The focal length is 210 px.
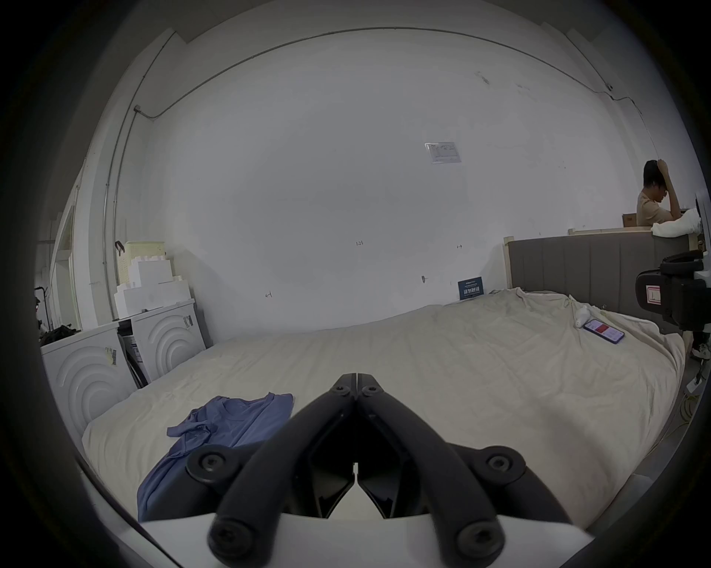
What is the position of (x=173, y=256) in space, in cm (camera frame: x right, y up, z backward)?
(-153.8, 23.5, -131.7)

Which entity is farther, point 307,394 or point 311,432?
point 307,394

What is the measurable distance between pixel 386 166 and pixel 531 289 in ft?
3.679

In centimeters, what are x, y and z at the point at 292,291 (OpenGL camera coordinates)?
(-40.0, -4.6, -128.5)

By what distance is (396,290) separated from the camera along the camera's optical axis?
1.247m

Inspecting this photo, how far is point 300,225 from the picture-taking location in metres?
1.238

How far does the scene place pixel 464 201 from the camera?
1162 mm

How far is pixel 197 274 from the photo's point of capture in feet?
4.320

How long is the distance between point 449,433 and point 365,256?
103.8 cm

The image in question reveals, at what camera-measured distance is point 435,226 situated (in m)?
1.194

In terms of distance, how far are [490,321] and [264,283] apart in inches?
50.65

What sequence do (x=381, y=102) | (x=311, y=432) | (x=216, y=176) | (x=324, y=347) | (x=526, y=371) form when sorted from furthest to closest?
(x=216, y=176)
(x=381, y=102)
(x=324, y=347)
(x=526, y=371)
(x=311, y=432)

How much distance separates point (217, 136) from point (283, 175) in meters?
0.828

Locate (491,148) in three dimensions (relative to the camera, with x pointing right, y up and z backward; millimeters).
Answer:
(972, 980, -1095)

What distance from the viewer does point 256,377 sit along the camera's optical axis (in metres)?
0.689

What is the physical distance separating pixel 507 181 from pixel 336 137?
122.2cm

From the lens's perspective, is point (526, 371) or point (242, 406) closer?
point (526, 371)

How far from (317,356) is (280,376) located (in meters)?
0.184

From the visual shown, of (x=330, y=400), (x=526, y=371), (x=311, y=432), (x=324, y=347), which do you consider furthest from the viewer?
(x=324, y=347)

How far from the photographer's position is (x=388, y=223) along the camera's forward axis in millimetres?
1209

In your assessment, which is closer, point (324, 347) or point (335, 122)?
point (324, 347)

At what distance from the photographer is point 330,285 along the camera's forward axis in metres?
1.267

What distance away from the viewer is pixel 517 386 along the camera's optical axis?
36.2cm
